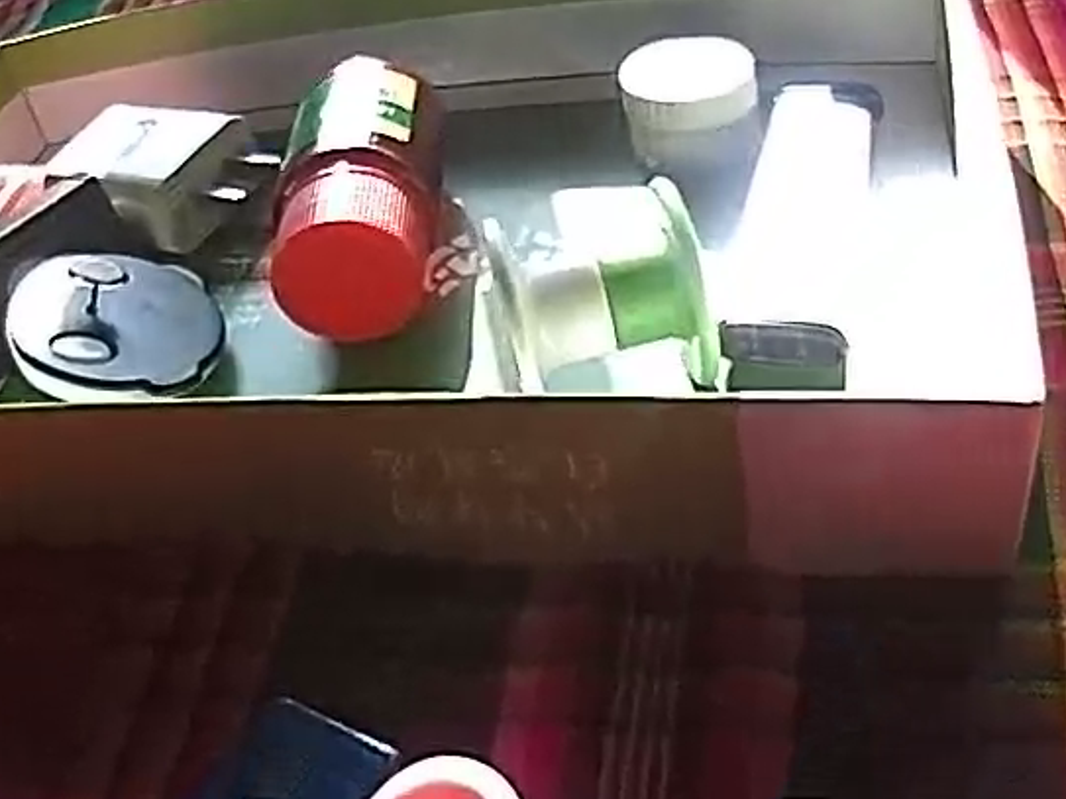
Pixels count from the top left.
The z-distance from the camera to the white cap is 223 millimeters.
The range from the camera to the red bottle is 204 millimeters.
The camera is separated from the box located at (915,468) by 147 millimeters.
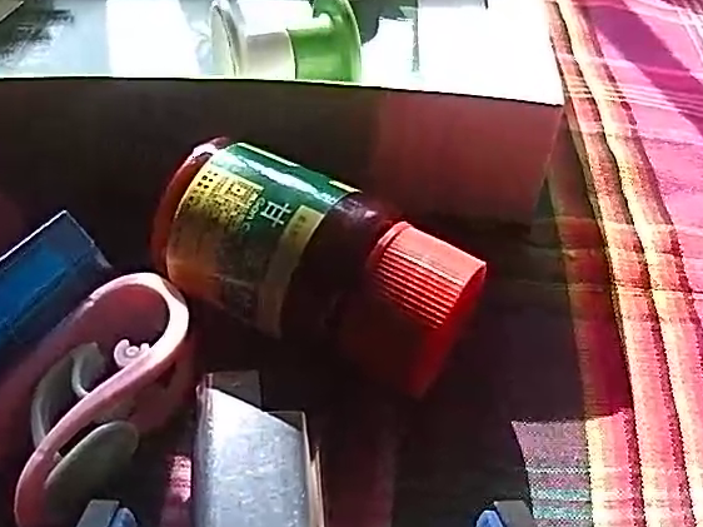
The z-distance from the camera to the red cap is 124 millimeters.
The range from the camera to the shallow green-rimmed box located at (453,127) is 151 millimeters.
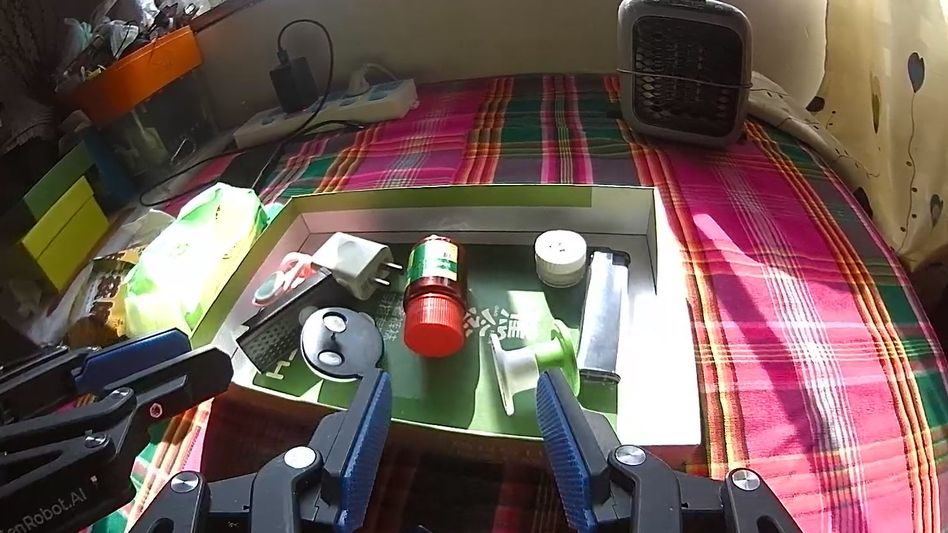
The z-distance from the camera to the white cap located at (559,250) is 205 millimeters.
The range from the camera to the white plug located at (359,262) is 225 millimeters.
